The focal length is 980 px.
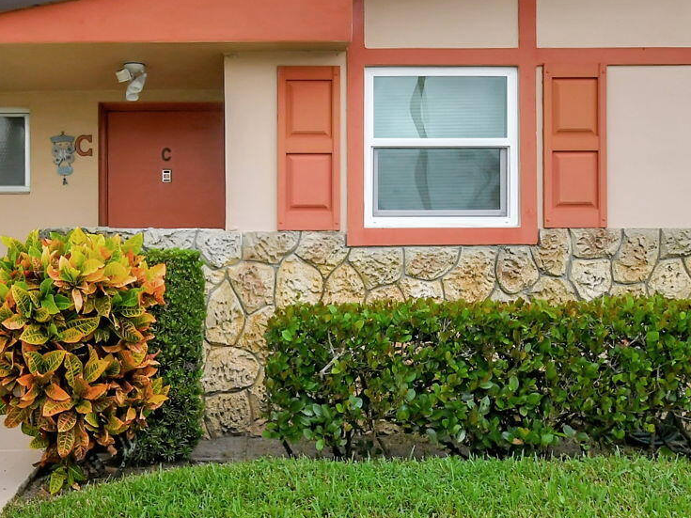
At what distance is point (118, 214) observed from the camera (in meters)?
8.96

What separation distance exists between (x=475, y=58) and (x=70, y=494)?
14.0ft

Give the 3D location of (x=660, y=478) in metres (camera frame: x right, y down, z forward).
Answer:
(1.69, 1.18, 5.58)

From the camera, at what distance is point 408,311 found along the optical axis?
20.3 feet

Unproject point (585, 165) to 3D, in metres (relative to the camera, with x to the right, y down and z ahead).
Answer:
(1.76, -0.70, 7.52)

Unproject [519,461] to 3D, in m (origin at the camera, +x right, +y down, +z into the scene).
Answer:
(0.98, 1.15, 5.81)

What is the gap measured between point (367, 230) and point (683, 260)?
2370mm

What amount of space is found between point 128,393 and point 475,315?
2.17 meters

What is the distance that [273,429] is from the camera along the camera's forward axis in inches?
239

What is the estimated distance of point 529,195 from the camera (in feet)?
24.4

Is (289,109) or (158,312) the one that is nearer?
(158,312)

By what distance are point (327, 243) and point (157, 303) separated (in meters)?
1.77

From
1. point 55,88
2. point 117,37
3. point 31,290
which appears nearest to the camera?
point 31,290

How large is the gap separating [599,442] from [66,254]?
3.45 meters

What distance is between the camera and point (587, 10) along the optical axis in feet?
24.7

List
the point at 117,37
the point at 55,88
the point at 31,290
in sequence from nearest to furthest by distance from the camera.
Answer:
the point at 31,290 < the point at 117,37 < the point at 55,88

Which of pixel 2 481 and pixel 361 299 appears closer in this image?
pixel 2 481

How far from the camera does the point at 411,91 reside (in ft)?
24.3

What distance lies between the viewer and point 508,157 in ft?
24.6

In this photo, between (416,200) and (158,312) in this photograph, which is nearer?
(158,312)

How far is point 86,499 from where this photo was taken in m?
5.11

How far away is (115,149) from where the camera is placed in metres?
8.93

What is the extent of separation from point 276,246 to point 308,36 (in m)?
1.52
